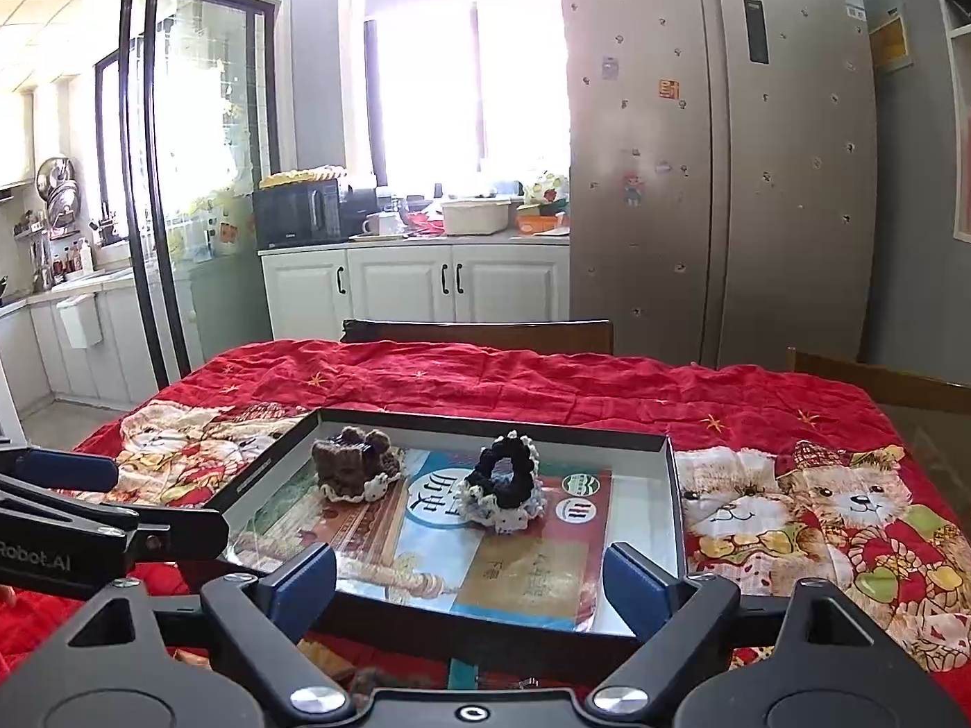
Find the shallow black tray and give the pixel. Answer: (475, 636)
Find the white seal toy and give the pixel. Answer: Not in the image.
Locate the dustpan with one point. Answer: No dustpan visible.
